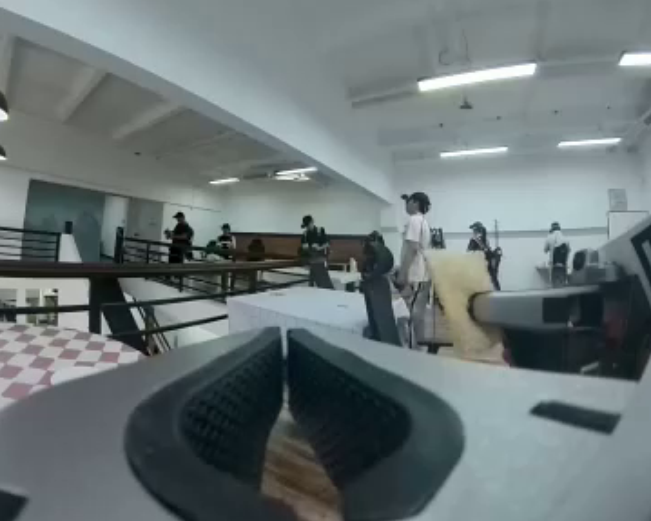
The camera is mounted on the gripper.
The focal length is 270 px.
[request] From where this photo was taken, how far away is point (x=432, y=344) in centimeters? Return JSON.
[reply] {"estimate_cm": 166}
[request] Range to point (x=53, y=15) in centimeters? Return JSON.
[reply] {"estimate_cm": 58}
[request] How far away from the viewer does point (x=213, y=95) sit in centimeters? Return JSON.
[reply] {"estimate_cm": 162}
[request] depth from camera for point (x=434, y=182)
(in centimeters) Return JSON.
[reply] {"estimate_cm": 603}
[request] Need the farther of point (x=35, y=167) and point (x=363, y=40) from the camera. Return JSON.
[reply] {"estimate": "point (x=35, y=167)"}
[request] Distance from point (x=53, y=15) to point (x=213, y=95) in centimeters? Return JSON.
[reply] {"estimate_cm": 116}
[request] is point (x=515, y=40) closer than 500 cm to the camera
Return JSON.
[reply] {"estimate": true}
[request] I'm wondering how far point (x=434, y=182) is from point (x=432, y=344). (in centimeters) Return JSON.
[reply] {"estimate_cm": 526}
